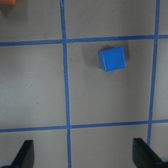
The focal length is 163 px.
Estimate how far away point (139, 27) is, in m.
0.414
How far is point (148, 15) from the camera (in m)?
0.408
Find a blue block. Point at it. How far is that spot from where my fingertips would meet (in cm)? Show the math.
Where the fingertips would meet: pixel (82, 142), depth ≈ 16.0 cm
Blue block: pixel (112, 59), depth ≈ 38.0 cm
Forward = object depth − fingertip depth = 38.0 − 16.0 = 22.0 cm
Right of the fingertips ≈ 8.7 cm
Down from the fingertips ≈ -11.5 cm
Total distance = √(forward² + right² + down²) = √(22.0² + 8.7² + (-11.5)²) = 26.3 cm
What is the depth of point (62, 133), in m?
0.472
